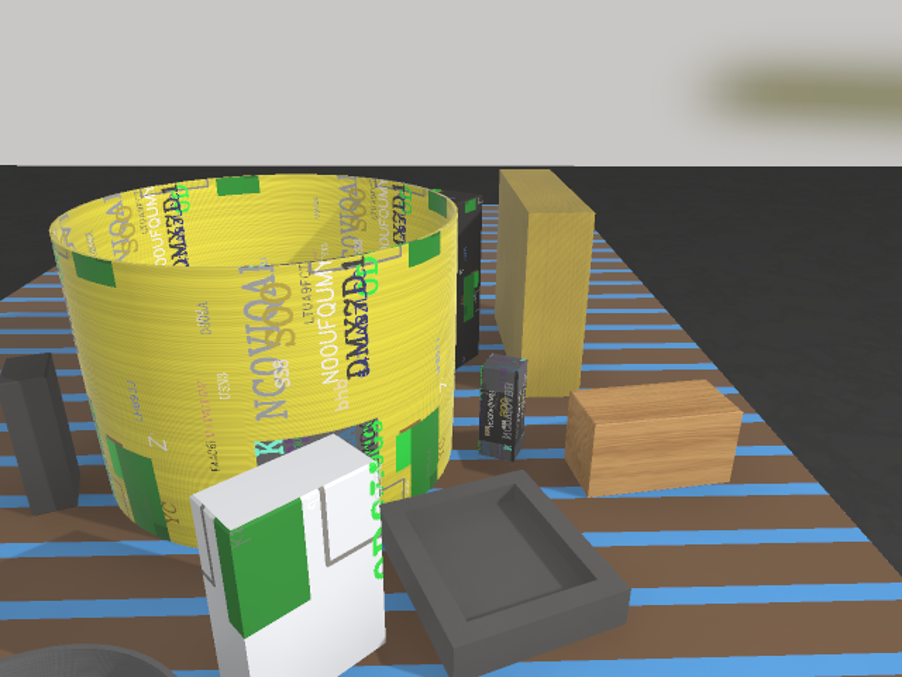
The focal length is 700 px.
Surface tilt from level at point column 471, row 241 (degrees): 90
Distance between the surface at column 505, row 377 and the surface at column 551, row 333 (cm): 7.5
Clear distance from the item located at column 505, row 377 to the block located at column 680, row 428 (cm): 2.3
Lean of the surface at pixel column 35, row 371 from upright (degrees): 89
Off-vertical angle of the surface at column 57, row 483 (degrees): 0
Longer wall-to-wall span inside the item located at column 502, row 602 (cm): 6.4
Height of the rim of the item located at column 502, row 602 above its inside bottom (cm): 0.8
